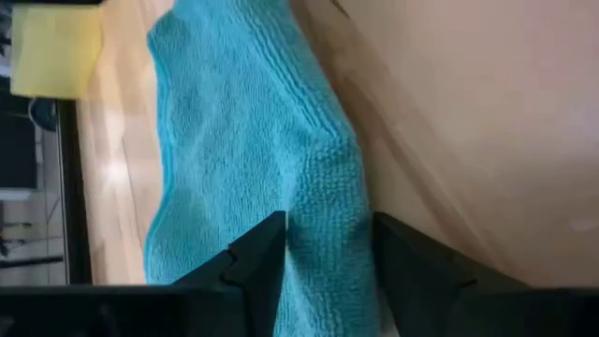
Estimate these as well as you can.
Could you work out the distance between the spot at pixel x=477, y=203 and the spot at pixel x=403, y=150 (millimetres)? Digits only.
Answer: 25
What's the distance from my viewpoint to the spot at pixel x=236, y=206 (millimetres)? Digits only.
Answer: 150
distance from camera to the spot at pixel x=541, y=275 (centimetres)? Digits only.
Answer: 7.1
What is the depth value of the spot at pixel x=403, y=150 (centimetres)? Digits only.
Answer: 9.4
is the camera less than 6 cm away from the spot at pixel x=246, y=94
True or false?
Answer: False.
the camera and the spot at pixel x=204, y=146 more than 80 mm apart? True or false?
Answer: True.
